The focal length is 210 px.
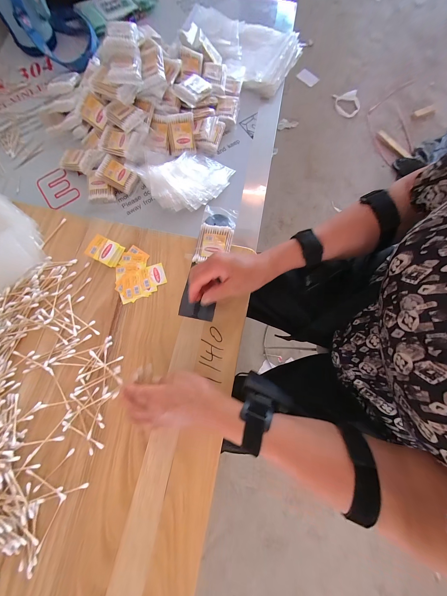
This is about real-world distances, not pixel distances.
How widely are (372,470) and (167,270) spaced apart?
361 mm

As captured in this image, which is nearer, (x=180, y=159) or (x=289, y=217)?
(x=180, y=159)

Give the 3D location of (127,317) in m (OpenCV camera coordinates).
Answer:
(-0.163, 0.034, 0.350)

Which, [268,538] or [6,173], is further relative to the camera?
[268,538]

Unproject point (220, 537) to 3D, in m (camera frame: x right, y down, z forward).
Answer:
(-0.013, 0.798, 0.700)

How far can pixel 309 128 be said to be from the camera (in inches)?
43.74

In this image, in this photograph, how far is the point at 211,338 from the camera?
0.346m

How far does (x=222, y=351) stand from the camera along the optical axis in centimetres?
34.2

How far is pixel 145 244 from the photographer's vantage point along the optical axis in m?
0.377

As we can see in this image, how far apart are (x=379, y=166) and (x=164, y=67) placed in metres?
1.131

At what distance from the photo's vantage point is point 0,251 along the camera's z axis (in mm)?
333

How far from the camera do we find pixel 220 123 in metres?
0.484

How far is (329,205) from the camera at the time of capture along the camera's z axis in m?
1.008

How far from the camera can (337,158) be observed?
1.069 metres

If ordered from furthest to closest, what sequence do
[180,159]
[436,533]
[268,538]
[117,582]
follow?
[268,538] → [180,159] → [117,582] → [436,533]

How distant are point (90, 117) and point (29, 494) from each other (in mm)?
676

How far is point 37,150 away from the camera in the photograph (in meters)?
0.469

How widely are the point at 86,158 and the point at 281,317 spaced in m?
0.518

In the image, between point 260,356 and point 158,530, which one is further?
point 260,356

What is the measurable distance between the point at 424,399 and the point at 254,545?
3.102ft

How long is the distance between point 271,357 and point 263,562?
66.9 cm

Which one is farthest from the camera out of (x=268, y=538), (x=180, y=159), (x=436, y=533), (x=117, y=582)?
(x=268, y=538)

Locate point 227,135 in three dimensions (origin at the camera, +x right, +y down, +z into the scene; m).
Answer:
(0.007, -0.388, 0.497)
